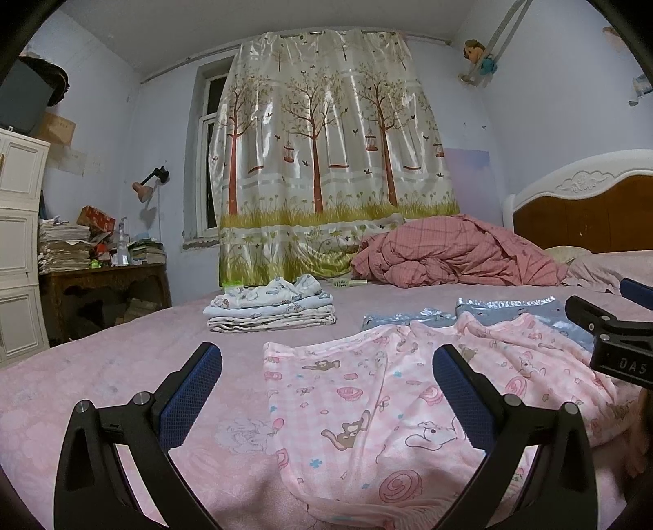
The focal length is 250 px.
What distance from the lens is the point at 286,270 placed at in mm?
1329

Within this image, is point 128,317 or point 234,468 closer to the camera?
point 234,468

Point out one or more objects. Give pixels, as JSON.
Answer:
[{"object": "bed", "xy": [102, 391]}]

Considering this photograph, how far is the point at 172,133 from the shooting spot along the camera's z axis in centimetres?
138.4

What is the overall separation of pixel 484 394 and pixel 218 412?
0.272 metres

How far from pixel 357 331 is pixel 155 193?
5.588 feet

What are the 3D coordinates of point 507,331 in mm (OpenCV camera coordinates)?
(316, 103, 342)

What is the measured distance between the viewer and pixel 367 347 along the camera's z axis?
0.380 meters

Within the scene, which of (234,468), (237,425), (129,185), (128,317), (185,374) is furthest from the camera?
(129,185)

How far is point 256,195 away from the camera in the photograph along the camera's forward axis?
1.266 metres

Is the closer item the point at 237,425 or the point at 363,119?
the point at 237,425

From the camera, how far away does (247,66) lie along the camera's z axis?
4.015 feet

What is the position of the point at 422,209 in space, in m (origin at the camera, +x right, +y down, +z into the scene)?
(0.564, -0.367, 1.349)

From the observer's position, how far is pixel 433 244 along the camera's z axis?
102.0cm

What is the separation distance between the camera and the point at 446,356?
9.3 centimetres

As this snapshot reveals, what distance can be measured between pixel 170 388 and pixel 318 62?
199.7 cm

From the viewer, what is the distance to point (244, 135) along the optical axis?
1.274m

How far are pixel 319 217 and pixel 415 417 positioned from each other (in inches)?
49.95
